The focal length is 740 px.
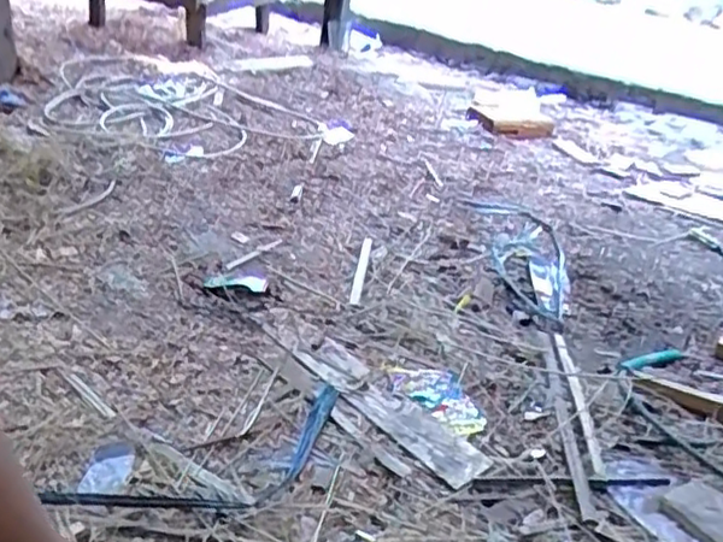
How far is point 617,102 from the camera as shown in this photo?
199.0 cm

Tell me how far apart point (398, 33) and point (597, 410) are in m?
1.67

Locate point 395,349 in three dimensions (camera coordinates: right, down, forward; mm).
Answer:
(47, 107, 1011)

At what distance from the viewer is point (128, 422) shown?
850 mm

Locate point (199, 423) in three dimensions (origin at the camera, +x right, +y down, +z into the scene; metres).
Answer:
(-0.187, 0.176, 0.859)

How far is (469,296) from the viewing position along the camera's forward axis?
116.8cm

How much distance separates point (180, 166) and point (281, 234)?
28.4cm

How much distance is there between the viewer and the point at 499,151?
66.44 inches

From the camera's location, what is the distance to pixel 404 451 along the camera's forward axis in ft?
2.77

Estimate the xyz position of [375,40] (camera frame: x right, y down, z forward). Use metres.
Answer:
(0.043, -0.717, 2.313)

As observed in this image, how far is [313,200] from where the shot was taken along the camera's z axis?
4.443 feet

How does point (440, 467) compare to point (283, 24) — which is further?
point (283, 24)

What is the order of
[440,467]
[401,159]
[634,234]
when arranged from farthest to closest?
[401,159], [634,234], [440,467]

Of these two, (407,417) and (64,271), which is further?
(64,271)

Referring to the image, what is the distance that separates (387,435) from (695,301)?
64.8cm

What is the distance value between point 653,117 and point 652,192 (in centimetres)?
40.4

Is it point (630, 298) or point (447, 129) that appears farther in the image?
point (447, 129)

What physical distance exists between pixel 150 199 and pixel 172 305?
0.30 metres

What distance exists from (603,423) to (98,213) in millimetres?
822

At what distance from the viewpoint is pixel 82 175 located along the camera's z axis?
1.29 meters

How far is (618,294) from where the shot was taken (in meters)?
1.26

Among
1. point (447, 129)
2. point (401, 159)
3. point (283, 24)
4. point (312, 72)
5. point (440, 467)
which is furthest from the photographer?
point (283, 24)

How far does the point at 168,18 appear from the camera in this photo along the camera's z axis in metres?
2.13
